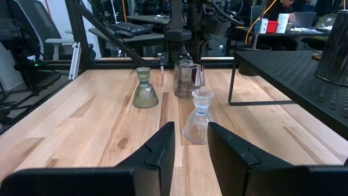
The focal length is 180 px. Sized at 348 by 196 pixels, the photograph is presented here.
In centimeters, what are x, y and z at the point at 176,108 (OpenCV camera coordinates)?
(0.3, 2.5, 45.5)

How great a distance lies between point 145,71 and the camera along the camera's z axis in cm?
43.8

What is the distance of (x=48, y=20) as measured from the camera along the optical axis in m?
1.737

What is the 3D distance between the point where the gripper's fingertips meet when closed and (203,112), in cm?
22.9

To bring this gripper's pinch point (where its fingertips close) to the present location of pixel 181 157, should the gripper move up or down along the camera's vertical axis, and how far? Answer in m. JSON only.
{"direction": "down", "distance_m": 0.084}

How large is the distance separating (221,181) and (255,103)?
43.5 centimetres

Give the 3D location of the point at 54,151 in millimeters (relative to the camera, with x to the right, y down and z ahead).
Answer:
(-220, 96, 317)

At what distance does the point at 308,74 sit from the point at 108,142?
36.8 cm

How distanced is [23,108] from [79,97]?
0.127 m

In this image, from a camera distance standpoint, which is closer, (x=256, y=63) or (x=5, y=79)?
(x=256, y=63)

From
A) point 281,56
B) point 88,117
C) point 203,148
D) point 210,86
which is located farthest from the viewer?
point 210,86

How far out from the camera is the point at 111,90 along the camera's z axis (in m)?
0.552

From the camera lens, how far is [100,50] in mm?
2745

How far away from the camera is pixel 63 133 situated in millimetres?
362

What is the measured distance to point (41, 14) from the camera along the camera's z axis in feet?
5.412

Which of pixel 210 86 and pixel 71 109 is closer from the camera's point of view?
pixel 71 109

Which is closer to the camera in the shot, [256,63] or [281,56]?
[256,63]

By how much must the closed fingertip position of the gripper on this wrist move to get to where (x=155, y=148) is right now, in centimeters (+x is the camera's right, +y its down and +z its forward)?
(-1.9, 0.1, -3.9)

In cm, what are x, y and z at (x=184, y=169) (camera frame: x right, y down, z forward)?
(1.3, 11.3, 28.4)

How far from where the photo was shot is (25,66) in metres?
0.726

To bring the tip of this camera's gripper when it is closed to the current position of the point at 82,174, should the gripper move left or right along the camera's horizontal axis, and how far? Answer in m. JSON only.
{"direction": "left", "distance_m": 0.029}

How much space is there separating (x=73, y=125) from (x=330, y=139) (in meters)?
0.533

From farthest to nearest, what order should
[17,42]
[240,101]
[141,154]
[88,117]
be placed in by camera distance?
[17,42] > [240,101] > [88,117] > [141,154]

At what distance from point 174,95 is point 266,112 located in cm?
24.9

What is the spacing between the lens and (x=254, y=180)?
56mm

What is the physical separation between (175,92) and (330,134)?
1.208 feet

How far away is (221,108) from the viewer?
1.488 ft
